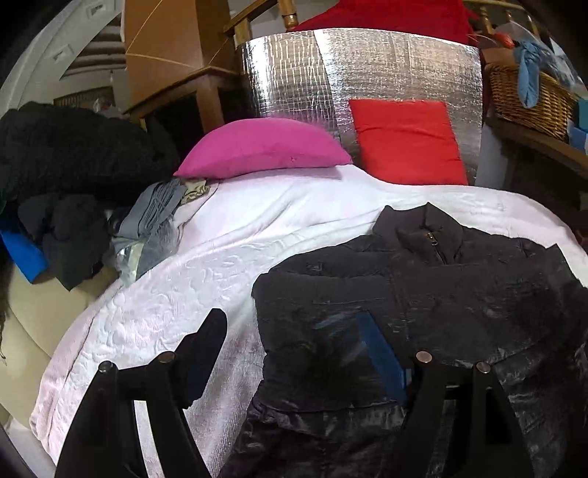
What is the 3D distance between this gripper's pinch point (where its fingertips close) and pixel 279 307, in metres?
0.107

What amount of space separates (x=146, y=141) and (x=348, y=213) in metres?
0.533

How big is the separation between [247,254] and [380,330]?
13.77 inches

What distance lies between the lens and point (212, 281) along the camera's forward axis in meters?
0.362

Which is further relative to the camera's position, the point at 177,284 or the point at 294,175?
the point at 294,175

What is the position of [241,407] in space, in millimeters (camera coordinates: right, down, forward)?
(-51, 153, 181)

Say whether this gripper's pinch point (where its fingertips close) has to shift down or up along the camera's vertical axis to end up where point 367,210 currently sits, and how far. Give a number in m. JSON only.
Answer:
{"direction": "up", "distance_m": 0.124}

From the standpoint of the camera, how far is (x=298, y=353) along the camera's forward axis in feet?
0.575

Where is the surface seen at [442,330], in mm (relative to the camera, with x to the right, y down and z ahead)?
(132, 69, 159)

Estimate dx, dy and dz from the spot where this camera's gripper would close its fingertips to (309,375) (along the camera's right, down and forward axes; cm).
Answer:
(1.3, 6.1, 2.7)

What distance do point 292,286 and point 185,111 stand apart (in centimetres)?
76.7

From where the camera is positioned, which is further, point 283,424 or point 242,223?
point 242,223

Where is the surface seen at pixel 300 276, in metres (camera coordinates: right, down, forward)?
(0.009, 0.029, 0.272)

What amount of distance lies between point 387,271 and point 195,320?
0.889ft

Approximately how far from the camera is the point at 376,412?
4.84 inches

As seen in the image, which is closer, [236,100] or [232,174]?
[232,174]

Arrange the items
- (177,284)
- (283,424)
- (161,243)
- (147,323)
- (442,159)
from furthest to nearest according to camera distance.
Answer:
(442,159)
(161,243)
(177,284)
(147,323)
(283,424)

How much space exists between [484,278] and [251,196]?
1.551ft

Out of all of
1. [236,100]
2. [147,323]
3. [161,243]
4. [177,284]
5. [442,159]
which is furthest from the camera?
[236,100]

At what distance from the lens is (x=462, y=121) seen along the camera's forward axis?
63.8 centimetres

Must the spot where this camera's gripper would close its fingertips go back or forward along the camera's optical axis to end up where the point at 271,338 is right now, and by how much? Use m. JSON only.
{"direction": "forward", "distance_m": 0.066}

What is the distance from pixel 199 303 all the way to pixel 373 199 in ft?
1.350

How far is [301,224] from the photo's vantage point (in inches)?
18.62

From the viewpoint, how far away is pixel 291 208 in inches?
19.11

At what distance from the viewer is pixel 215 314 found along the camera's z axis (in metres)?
0.104

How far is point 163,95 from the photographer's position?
59.1 cm

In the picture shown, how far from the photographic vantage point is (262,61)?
26.31 inches
